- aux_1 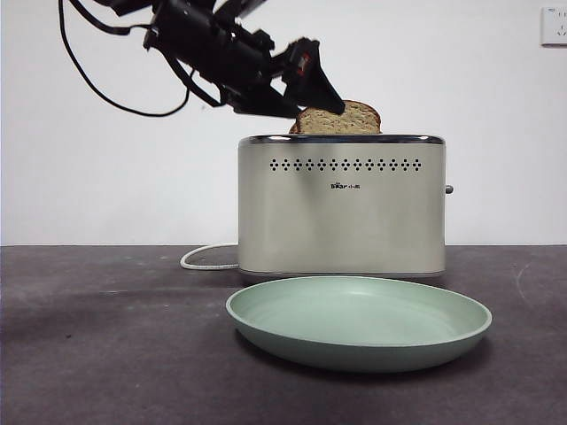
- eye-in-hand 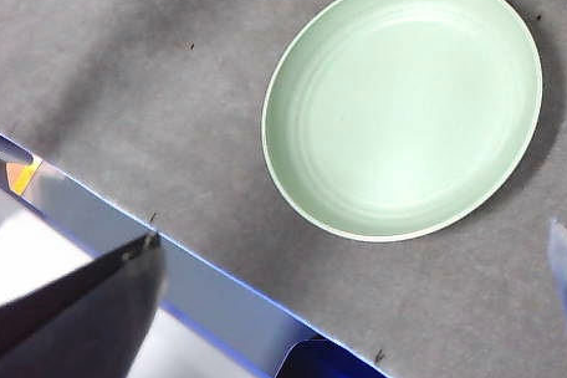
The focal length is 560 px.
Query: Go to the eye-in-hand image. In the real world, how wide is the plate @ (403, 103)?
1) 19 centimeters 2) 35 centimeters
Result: 1
